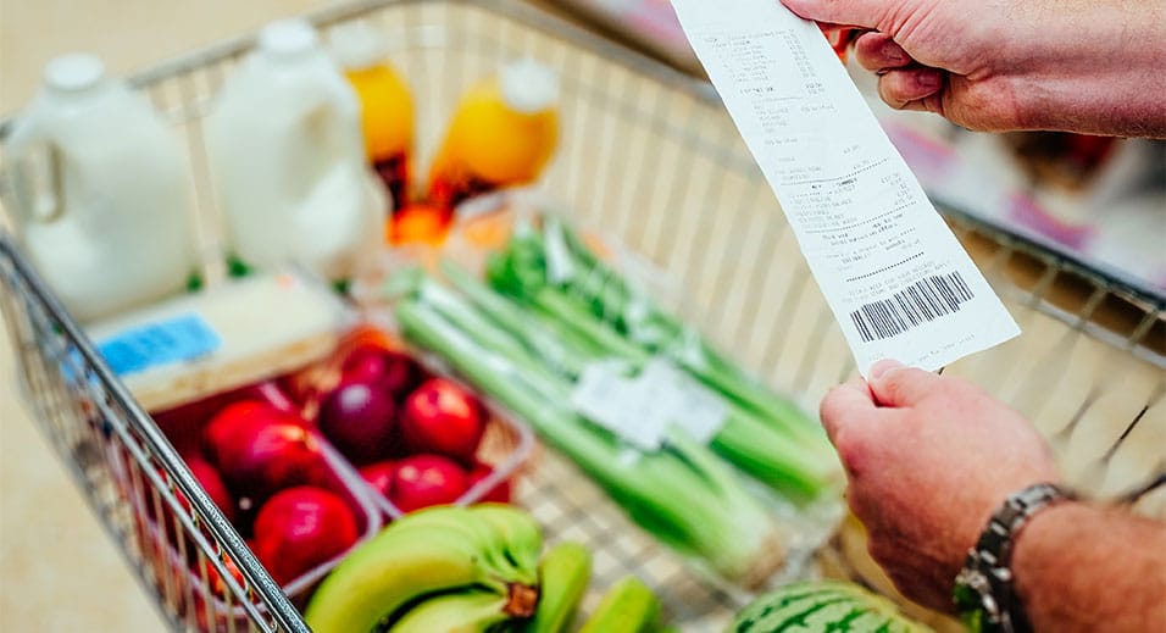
Given the white milk jug @ (100, 193) and the orange juice bottle @ (378, 105), return the one farther from the camera.
The orange juice bottle.
So how far away from us is the surface at (845, 273) in this picture? In centimeters, please.
82.3 cm.
Is the plastic apple container @ (409, 425) less than 80 cm away from where the picture was taken? Answer yes or no.
No.
Distance of the plastic milk jug @ (292, 159) from the lens? In centimeters, please.
118.6 cm.
how far away is the red apple @ (270, 457) from the camera in this shot
In centimeters, please.
104.5 cm.
